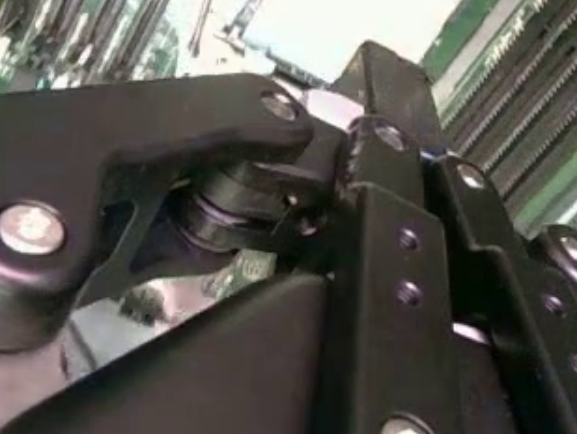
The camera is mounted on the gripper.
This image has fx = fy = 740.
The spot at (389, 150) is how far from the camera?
12 cm
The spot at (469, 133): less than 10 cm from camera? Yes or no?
no
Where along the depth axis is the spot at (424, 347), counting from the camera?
8 cm
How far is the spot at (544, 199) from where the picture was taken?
23 cm
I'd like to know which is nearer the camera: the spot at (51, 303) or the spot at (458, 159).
the spot at (51, 303)
